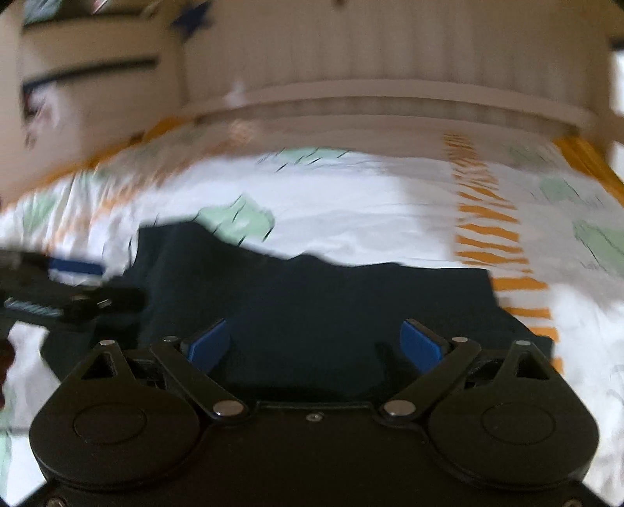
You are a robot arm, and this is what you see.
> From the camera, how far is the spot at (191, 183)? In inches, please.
26.5 inches
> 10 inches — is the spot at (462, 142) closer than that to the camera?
no
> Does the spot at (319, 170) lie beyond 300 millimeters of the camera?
yes
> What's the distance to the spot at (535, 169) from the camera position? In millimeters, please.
564 millimeters
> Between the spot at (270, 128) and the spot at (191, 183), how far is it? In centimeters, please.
52.2 centimeters
